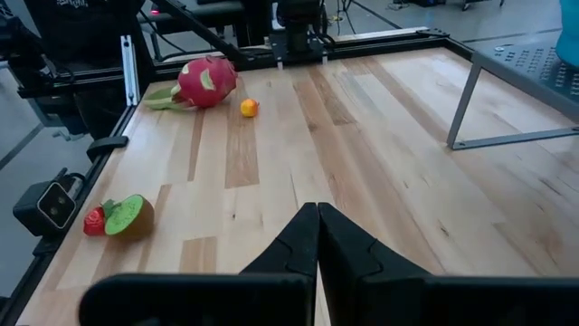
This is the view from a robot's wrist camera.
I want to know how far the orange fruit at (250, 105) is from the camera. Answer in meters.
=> About 0.517 m
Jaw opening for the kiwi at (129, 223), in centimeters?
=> About 5.0 cm
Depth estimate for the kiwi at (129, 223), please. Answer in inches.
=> About 12.0 in
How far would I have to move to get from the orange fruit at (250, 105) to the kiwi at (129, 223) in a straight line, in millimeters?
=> About 286 mm
